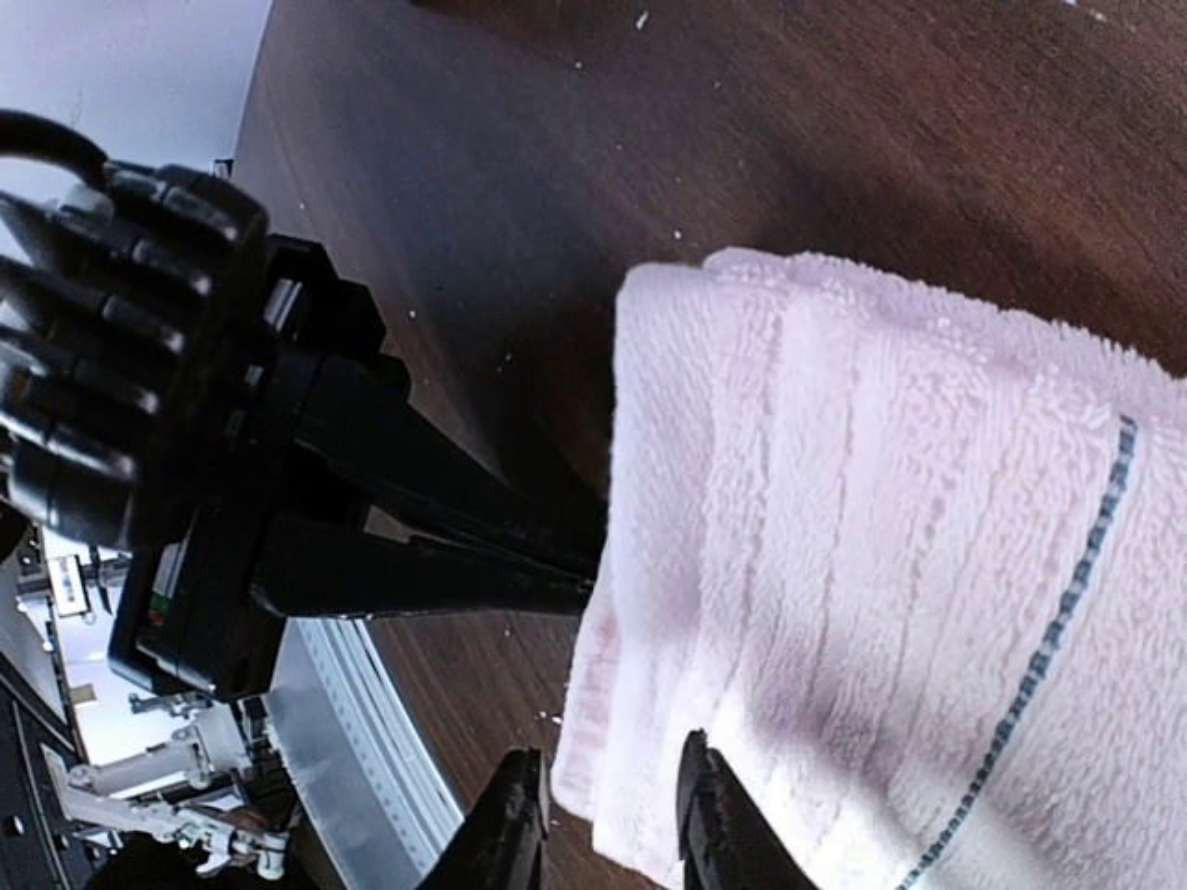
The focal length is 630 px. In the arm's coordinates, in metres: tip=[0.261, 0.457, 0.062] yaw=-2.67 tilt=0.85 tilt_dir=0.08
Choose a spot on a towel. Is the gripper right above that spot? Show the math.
Towel: at (896, 557)
Going straight down, the gripper lands at: (705, 720)
Offset right in the image ≈ 0.035 m
Offset up in the image ≈ 0.040 m
Image right, in the arm's axes = (cos(yaw), sin(yaw)) = (cos(-2.67), sin(-2.67)) = (-0.891, -0.454)
Image up, in the arm's axes = (-sin(yaw), cos(yaw)) = (0.454, -0.891)
Move = offset right × image right + offset up × image up = 0.035 × (-0.891, -0.454) + 0.040 × (0.454, -0.891) = (-0.013, -0.052) m
New position = tip + move = (0.261, 0.457) + (-0.013, -0.052) = (0.248, 0.405) m
Length of the move = √((-0.013)² + (-0.052)²) = 0.054 m
Lined up (within 0.02 m)? 0.054 ≥ 0.02, so no
